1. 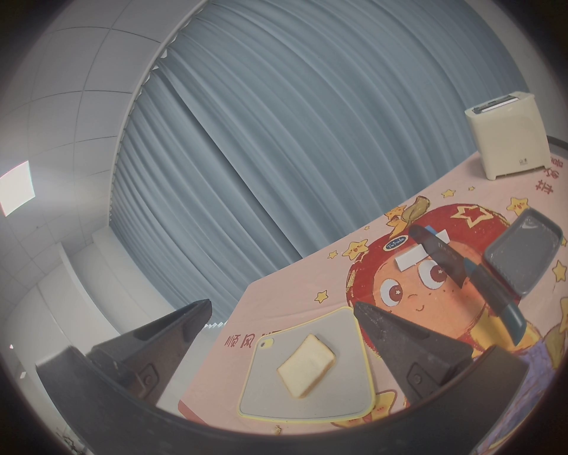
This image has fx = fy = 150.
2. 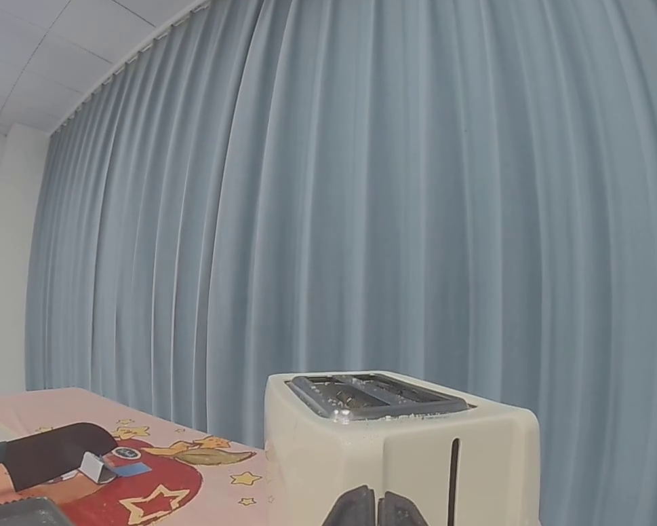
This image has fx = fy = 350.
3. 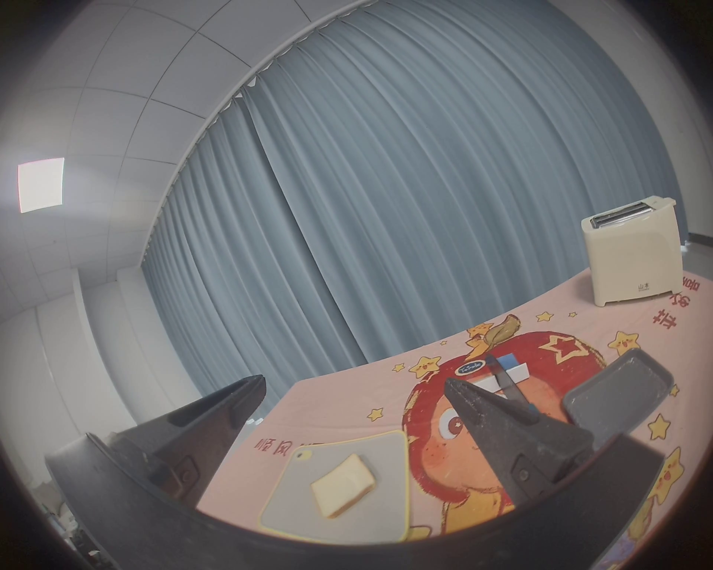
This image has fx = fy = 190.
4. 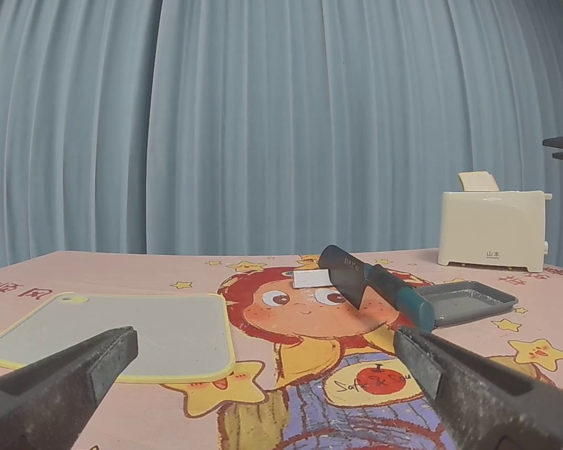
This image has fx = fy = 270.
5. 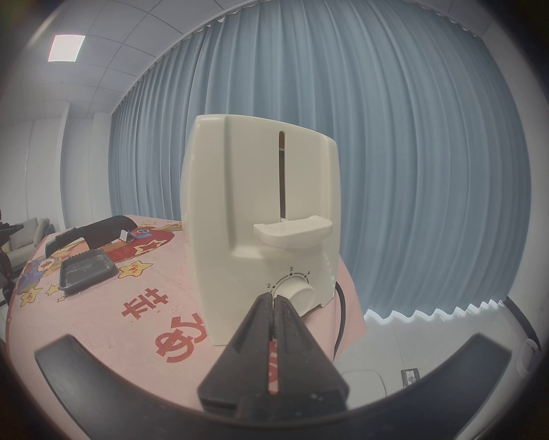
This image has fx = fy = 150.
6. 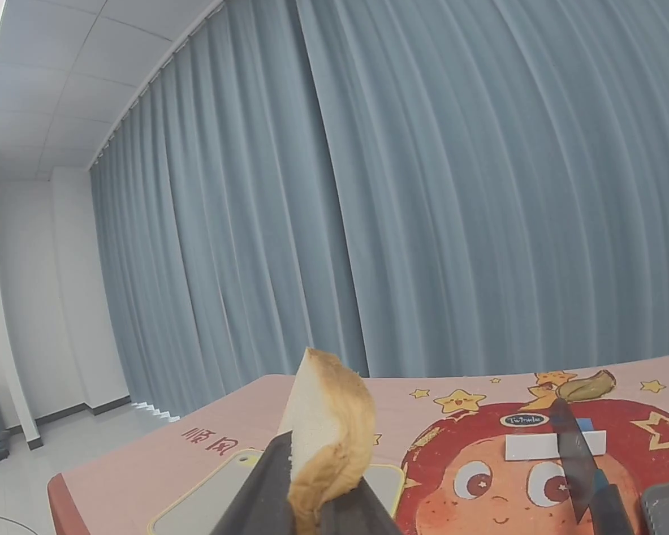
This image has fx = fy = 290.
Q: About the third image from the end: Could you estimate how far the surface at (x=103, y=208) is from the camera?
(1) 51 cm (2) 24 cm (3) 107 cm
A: 3
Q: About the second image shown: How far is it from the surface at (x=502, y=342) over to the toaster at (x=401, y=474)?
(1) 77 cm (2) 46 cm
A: 1
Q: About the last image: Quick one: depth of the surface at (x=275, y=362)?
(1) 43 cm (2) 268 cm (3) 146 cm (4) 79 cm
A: 3
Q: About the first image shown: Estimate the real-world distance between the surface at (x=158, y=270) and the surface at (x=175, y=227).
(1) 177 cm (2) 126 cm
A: 2
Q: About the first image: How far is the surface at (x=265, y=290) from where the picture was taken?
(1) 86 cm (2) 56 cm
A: 2
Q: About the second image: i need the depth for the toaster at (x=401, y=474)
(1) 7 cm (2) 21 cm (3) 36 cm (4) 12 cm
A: 4
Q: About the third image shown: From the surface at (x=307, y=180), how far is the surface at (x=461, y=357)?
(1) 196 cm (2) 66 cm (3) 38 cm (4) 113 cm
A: 4
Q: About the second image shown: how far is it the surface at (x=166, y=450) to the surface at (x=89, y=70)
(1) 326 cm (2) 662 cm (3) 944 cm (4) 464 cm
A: 1
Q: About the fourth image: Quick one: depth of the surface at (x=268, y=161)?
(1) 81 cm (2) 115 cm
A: 2
